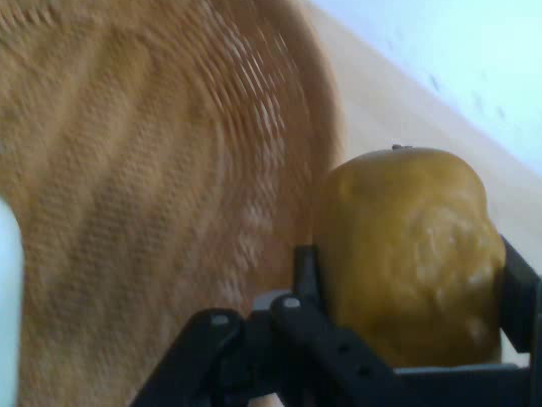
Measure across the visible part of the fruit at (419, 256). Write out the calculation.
True size: about 4.8 cm
Opposite edges: (319, 256), (505, 256)
Size in pixels = 505 - 319 = 186 px
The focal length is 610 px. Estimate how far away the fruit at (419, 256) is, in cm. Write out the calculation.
Depth = focal length * true size / size in pixels = 610 * 4.8 / 186 = 15.7 cm
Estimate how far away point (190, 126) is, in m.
0.355
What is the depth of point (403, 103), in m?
0.417
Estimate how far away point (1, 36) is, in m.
0.327
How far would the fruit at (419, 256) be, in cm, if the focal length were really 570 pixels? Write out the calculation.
Depth = focal length * true size / size in pixels = 570 * 4.8 / 186 = 14.7 cm
